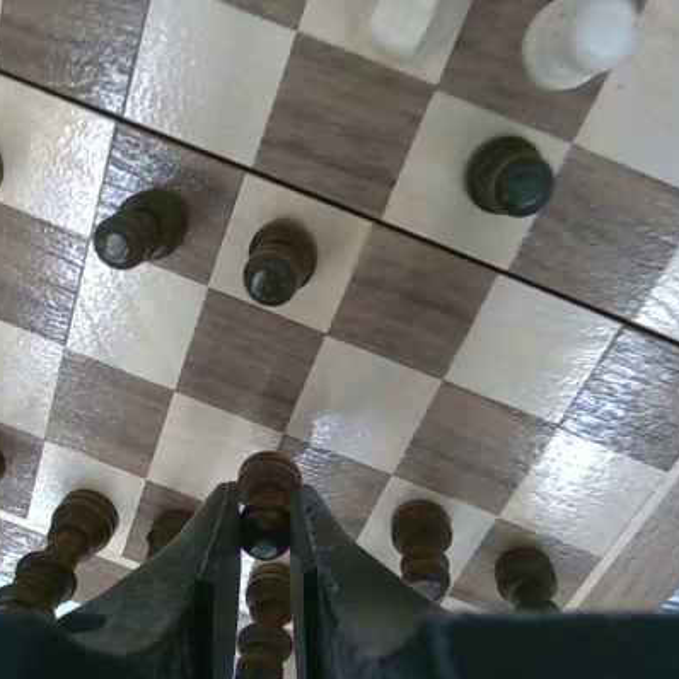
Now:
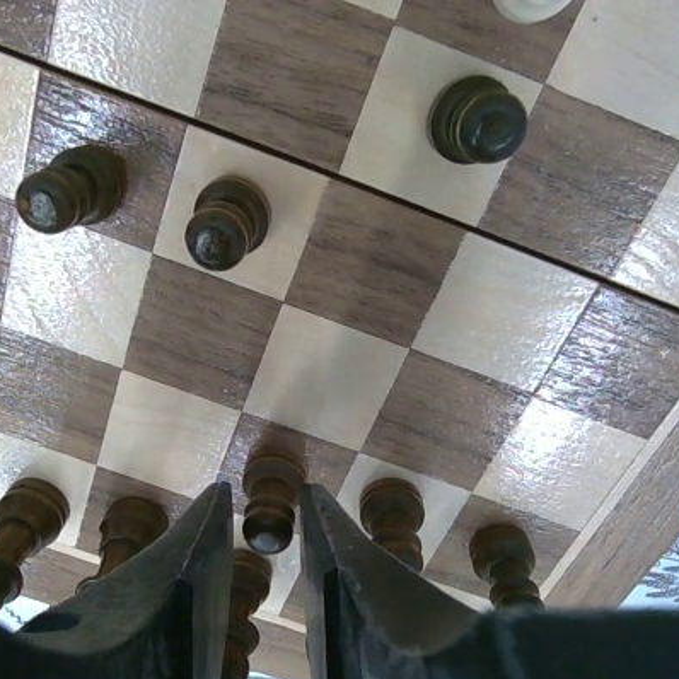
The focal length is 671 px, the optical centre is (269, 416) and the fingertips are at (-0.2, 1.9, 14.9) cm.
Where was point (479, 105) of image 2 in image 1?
[512, 166]
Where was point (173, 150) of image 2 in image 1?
[231, 196]
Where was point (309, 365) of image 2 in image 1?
[348, 393]
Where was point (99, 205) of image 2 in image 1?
[164, 244]
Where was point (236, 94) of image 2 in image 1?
[290, 147]
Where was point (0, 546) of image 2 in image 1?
[57, 551]
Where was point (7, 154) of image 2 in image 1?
[81, 195]
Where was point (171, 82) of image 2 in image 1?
[232, 136]
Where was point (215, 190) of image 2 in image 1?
[269, 232]
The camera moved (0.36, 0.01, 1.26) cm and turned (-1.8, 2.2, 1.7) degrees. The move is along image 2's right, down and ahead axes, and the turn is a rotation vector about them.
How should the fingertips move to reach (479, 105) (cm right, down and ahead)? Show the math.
Same point in image 1: (512, 166)
Lens distortion: small
With the camera's turn undone = (512, 166) rotated by (1.8, -2.2, -1.7) degrees = (478, 138)
Shift in y = 138 - 105 = 33 px
Pixels from centre = 138 - 416 = -278 px
Depth = (focal length × move down - pixels from centre × move ahead) / shift = (671 × 0.01 - (-278) × 1.26) / 33 = (6.71 - (-350.28)) / 33 = 356.99 / 33 = 10.8 cm
Right of the camera = (x - centre x) × depth / focal length = (479 - 269) × 10.8 / 671 = 3.4 cm
Down from the camera = (y - centre y) × depth / focal length = (105 - 416) × 10.8 / 671 = -5.0 cm
From the fingertips = (right, down, depth) - fingertips = (3.4, -5.0, 10.8) - (-0.2, 1.9, 14.9) = (3.6, -6.9, -4.1) cm
Is that point where the fingertips would close? no
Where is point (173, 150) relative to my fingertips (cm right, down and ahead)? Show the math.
Same point in image 1: (231, 196)
Lens distortion: small
With the camera's turn undone = (231, 196) rotated by (1.8, -2.2, -1.7) degrees = (198, 173)
Shift in x = 198 - 173 = 25 px
Pixels from centre = 198 - 269 = -71 px
Depth = (focal length × move right - pixels from centre × move ahead) / shift = (671 × 0.36 - (-71) × 1.26) / 25 = (241.56 - (-89.46)) / 25 = 331.02 / 25 = 13.2 cm
Right of the camera = (x - centre x) × depth / focal length = (173 - 269) × 13.2 / 671 = -1.9 cm
Down from the camera = (y - centre y) × depth / focal length = (150 - 416) × 13.2 / 671 = -5.2 cm
From the fingertips = (right, down, depth) - fingertips = (-1.9, -5.2, 13.2) - (-0.2, 1.9, 14.9) = (-1.7, -7.1, -1.7) cm
Is that point where the fingertips would close? no
